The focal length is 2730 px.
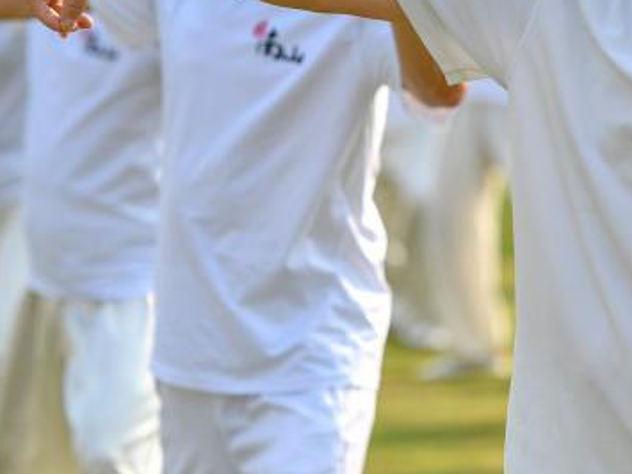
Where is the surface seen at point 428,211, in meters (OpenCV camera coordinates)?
(0.52, -0.12, 12.59)

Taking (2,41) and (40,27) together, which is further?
(2,41)

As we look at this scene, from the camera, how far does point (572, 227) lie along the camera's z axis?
4161 mm

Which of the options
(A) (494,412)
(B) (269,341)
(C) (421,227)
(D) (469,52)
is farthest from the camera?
(C) (421,227)

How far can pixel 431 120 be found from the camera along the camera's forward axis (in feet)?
18.3

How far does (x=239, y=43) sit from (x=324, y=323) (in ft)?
2.00

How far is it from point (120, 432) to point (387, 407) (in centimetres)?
475

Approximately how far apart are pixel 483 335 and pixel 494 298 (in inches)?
6.9

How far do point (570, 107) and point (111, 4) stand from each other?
1984 millimetres

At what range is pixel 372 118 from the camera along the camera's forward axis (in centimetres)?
576

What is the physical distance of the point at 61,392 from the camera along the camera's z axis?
728 centimetres

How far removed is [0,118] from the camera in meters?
8.69

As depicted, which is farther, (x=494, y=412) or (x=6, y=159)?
(x=494, y=412)

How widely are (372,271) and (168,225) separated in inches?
17.6

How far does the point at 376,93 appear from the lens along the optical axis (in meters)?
5.73

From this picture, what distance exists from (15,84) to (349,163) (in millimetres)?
3076

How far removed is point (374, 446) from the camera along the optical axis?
10517 millimetres

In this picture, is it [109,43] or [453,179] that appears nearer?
[109,43]

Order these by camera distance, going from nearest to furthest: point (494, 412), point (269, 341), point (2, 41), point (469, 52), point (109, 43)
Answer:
point (469, 52)
point (269, 341)
point (109, 43)
point (2, 41)
point (494, 412)

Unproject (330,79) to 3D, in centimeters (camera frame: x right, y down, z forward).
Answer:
(3, -33, 564)

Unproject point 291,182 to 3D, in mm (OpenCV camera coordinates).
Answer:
(-52, -112, 5648)

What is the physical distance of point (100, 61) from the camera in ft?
22.3

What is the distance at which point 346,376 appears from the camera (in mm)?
5743
